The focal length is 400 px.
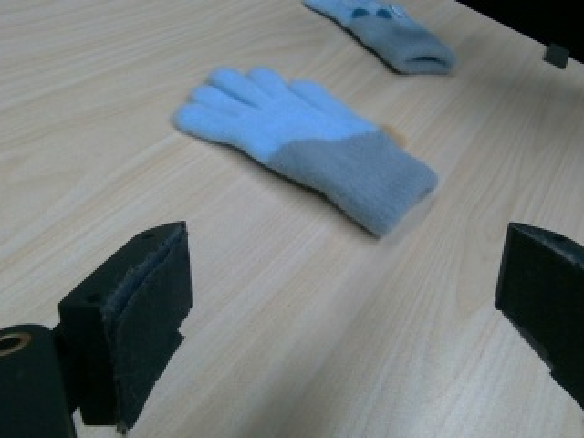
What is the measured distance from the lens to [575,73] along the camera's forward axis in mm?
354

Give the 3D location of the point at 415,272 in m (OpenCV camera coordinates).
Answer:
(0.056, 0.024, 0.176)

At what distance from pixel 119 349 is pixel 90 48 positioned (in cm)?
22.2

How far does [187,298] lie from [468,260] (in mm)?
143

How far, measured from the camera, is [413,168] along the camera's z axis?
0.646ft

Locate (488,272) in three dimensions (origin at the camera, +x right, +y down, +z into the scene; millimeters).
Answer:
(93, 26, 184)

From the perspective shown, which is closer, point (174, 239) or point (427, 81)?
point (174, 239)

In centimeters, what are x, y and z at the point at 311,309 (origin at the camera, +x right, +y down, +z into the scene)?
(0.8, 3.5, 15.5)

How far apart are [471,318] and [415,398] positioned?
47 millimetres

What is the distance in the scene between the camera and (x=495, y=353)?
15.8 cm

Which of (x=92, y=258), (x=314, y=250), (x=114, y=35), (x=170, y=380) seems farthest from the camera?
(x=114, y=35)

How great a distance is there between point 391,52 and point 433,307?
195 millimetres

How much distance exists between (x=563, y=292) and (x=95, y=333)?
0.278 ft

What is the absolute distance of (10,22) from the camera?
0.23m

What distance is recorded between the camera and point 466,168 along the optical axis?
23.1 centimetres

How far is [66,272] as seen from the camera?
14.6cm

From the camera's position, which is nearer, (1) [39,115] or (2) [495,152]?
(1) [39,115]

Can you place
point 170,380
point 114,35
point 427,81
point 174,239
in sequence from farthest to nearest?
point 427,81 > point 114,35 > point 170,380 > point 174,239

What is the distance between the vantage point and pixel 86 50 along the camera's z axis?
0.23m

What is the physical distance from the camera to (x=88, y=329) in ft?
0.21

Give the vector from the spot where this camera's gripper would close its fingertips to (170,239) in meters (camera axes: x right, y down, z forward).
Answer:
(-0.041, -0.003, -0.026)

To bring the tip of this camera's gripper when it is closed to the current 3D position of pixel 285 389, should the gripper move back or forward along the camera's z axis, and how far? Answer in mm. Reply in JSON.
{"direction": "forward", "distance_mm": 22}

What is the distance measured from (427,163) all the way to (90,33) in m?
0.21

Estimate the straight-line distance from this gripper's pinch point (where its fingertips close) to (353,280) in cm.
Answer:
5.8

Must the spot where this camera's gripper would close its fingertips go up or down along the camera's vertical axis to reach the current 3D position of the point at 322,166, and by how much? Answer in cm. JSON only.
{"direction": "up", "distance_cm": 3.2}

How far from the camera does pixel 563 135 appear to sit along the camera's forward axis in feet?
0.92

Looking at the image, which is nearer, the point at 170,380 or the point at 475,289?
the point at 170,380
